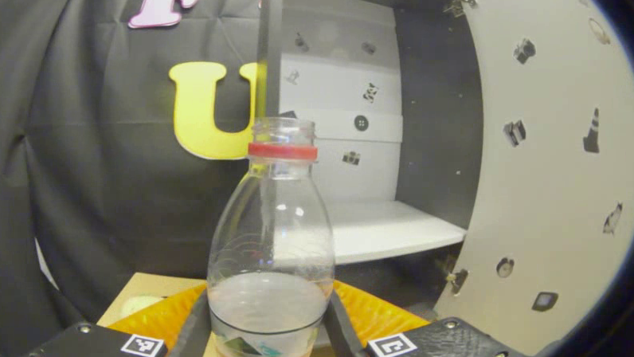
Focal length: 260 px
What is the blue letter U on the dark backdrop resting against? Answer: The letter U is yellow, not blue, and it is up against the black fabric backdrop.
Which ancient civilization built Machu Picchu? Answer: The Inca
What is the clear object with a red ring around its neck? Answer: It is a transparent bottle without a cap, partly filled with liquid.
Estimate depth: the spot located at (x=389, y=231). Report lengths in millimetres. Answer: 442 millimeters
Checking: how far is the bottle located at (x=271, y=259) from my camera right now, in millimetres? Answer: 100 millimeters
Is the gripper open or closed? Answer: The gripper is closed around the object between its fingers.
